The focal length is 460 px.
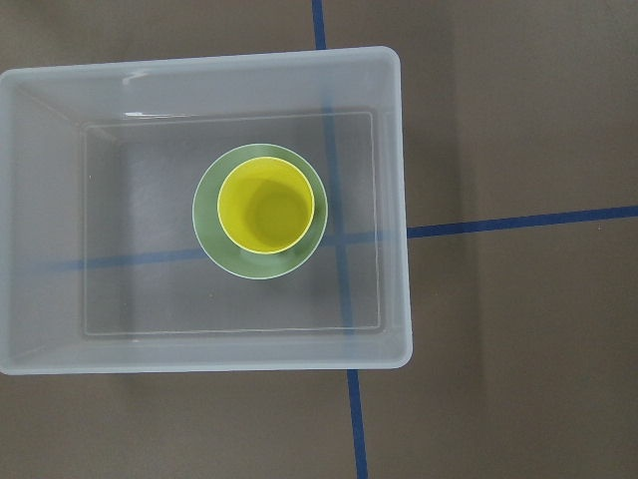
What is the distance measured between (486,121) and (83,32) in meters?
0.413

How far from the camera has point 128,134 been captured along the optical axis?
18.10 inches

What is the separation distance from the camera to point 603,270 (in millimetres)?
428

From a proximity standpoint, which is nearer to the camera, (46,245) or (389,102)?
(389,102)

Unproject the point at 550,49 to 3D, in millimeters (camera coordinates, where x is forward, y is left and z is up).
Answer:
(443, -222, 185)

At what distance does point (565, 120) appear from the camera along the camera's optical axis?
438mm

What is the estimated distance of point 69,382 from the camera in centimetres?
45.0

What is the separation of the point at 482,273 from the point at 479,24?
0.241 metres

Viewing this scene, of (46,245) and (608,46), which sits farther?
(608,46)

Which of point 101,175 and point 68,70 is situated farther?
point 101,175

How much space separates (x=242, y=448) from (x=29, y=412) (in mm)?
213

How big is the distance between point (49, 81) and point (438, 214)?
353mm

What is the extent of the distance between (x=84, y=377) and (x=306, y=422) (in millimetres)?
220

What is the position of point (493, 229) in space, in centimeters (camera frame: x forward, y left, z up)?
(43.6, -16.4, 1.2)

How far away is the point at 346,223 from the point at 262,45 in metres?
0.195

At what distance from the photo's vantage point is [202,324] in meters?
0.446

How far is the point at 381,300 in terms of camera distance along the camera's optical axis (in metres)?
0.436

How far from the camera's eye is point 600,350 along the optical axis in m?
0.423

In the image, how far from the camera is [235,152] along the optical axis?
0.406 meters

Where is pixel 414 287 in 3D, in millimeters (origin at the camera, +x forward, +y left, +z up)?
(437, -89, -43)

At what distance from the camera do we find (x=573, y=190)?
43.4 centimetres

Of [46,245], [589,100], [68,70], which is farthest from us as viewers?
[589,100]

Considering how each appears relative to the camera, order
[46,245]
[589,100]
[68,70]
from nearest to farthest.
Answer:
[68,70] < [46,245] < [589,100]
